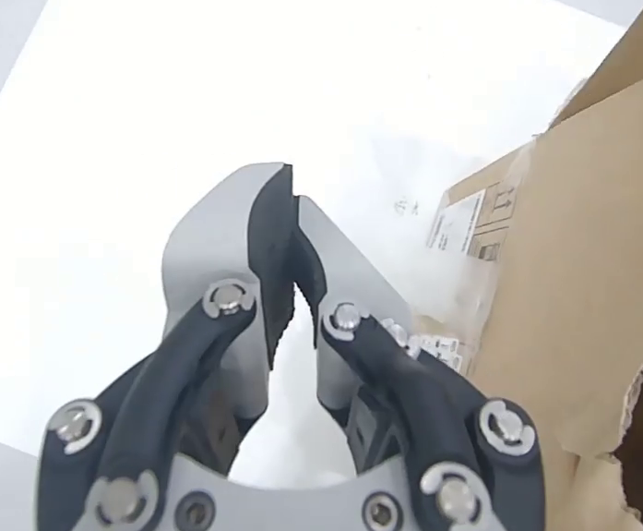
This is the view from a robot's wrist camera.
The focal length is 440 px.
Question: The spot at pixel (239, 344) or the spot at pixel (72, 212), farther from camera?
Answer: The spot at pixel (72, 212)

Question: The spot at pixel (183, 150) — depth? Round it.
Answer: About 40 centimetres

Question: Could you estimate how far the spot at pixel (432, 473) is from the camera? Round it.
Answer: About 7 centimetres

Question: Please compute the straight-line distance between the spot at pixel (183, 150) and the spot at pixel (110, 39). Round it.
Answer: About 14 centimetres

